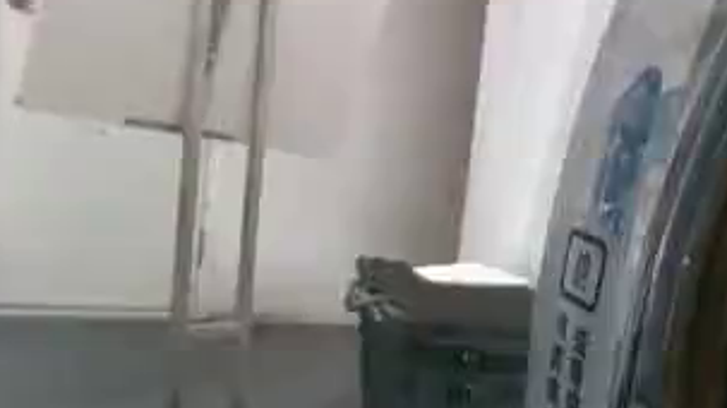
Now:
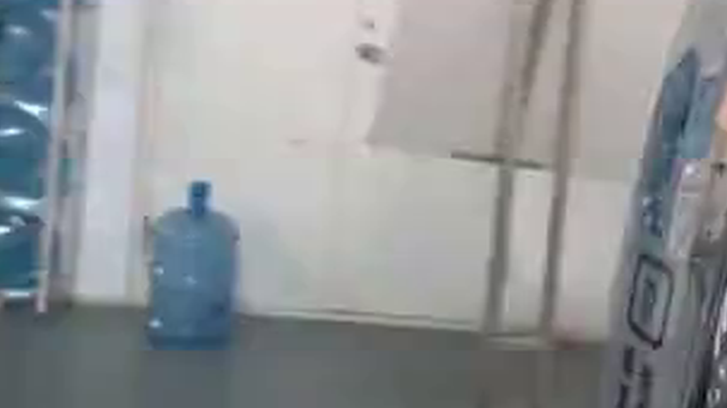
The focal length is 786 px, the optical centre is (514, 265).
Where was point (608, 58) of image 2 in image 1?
[303, 26]
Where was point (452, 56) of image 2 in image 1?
[122, 9]
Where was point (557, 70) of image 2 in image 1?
[247, 35]
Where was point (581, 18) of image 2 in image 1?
out of view
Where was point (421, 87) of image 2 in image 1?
[83, 42]
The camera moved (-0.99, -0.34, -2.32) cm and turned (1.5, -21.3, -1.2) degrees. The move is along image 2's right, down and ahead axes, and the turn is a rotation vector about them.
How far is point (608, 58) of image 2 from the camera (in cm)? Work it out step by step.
Match in image 1: (303, 26)
Lens distortion: small
With the camera's turn undone = (303, 26) rotated by (-1.5, 21.3, 1.2) degrees = (605, 53)
Disparity in y = 53 − 58 = -5 px, too small to triangulate
Depth ≈ 147.2 cm
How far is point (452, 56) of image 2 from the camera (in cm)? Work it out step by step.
Match in image 1: (122, 9)
Lens distortion: small
With the camera's turn undone = (122, 9) rotated by (-1.5, 21.3, 1.2) degrees = (448, 52)
Disparity in x = 448 − 452 = -4 px, too small to triangulate
Depth ≈ 134.5 cm
